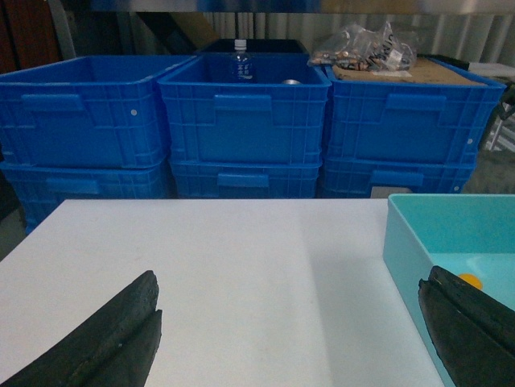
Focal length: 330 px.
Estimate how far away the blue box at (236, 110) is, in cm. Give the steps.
Physical span ~ 29.0 cm
Edges: (167, 110), (323, 110)
Span in pixels = 323 - 167 = 156 px
Depth = focal length * physical span / span in pixels = 330 * 29.0 / 156 = 61.3 cm
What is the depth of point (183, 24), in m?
1.326
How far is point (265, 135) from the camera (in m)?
0.626
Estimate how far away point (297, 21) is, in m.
1.912
